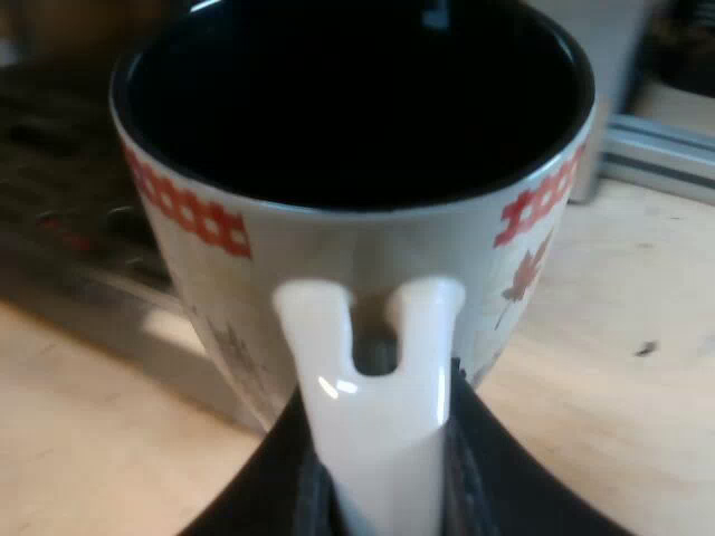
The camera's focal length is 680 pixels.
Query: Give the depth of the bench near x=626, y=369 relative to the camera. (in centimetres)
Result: 35.5
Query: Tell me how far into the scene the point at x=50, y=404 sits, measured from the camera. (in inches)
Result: 13.9
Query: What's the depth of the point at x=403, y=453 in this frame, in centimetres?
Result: 8.6
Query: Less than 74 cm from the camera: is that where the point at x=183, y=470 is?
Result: Yes
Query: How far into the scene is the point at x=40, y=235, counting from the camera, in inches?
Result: 14.2
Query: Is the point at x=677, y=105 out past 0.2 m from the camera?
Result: Yes
